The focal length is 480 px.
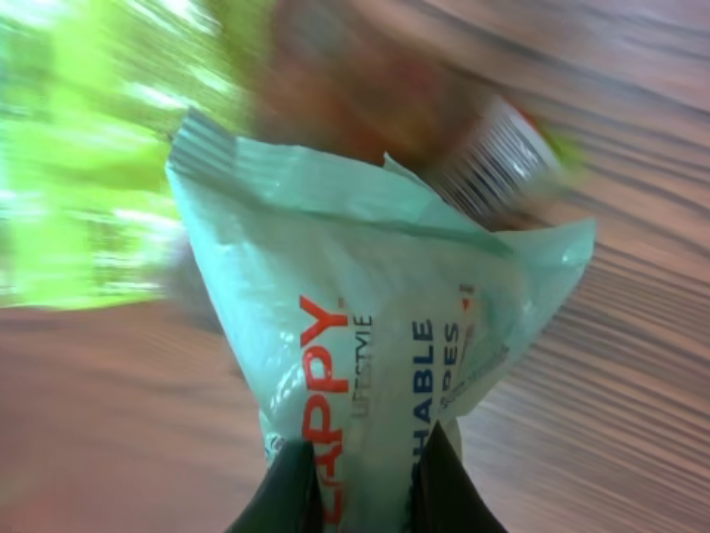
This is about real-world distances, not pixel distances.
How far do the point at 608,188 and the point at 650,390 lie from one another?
2.60 inches

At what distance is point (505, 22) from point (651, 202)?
0.064 metres

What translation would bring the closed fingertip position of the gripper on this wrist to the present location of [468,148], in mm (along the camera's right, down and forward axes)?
(32, -70, 49)

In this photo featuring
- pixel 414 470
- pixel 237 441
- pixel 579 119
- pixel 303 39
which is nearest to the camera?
pixel 414 470

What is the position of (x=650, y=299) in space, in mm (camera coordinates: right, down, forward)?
(88, 10, 139)

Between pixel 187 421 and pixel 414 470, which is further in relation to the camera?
pixel 187 421

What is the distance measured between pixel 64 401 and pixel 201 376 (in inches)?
4.17

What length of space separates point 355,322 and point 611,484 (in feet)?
0.461

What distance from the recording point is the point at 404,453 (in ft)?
0.232

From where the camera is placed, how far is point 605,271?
14.1cm

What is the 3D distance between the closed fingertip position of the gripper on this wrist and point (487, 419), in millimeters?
93

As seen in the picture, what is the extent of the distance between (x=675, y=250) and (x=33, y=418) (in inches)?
13.15

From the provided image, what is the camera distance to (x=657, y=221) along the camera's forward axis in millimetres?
132

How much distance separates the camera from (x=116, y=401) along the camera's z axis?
25.1cm

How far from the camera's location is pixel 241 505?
24.3cm

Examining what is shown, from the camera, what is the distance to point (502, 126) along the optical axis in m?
0.139

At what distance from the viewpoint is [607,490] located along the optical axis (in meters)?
0.165

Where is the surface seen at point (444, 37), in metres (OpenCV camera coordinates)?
(0.026, -0.066, 0.136)

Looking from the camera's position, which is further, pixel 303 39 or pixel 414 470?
pixel 303 39

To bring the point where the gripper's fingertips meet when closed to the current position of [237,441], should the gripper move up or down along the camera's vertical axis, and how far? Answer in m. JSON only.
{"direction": "down", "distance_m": 0.048}

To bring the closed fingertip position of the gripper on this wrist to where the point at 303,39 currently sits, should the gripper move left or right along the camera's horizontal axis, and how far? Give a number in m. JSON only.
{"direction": "left", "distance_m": 0.018}

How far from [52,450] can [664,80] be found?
35.1 cm

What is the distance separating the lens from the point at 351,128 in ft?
0.511

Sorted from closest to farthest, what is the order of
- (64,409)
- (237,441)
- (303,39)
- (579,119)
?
1. (579,119)
2. (303,39)
3. (237,441)
4. (64,409)

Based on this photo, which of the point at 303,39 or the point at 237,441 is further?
the point at 237,441

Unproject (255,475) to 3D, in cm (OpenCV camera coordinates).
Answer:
(-4.8, 10.0, 23.0)

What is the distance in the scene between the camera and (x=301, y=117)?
16.1cm
